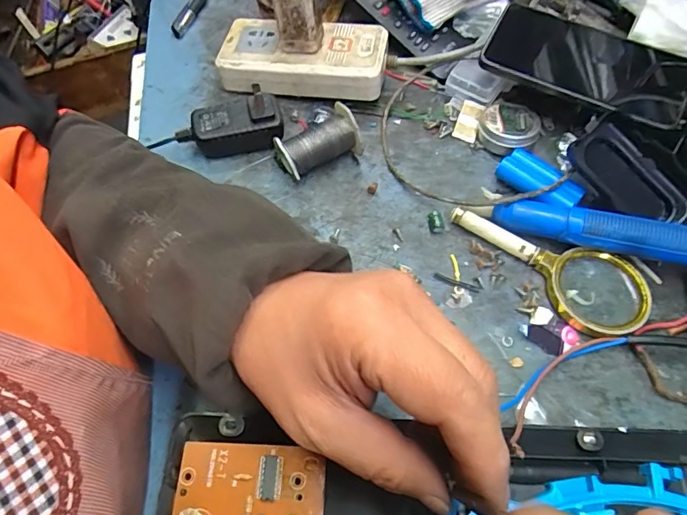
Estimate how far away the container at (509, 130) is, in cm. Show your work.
Edge pixels: (477, 129), (542, 129)
Actual size ≈ 5.6 cm
Size in the image = 542 − 477 = 65 px
Focal length ≈ 480 px
Distance from the camera = focal length × actual size ÷ size in the image = 480 × 5.6 ÷ 65 = 41.4 cm
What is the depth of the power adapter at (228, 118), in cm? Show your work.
Edge pixels: (175, 140), (275, 97)
Actual size ≈ 9.1 cm
Size in the image = √((275 − 175)² + (140 − 97)²) = 109 px
Distance from the camera = focal length × actual size ÷ size in the image = 480 × 9.1 ÷ 109 = 40.1 cm
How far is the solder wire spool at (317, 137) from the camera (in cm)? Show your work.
Edge pixels: (280, 166), (356, 122)
Actual size ≈ 7.3 cm
Size in the image = √((356 − 280)² + (166 − 122)²) = 88 px
Distance from the camera = focal length × actual size ÷ size in the image = 480 × 7.3 ÷ 88 = 39.8 cm
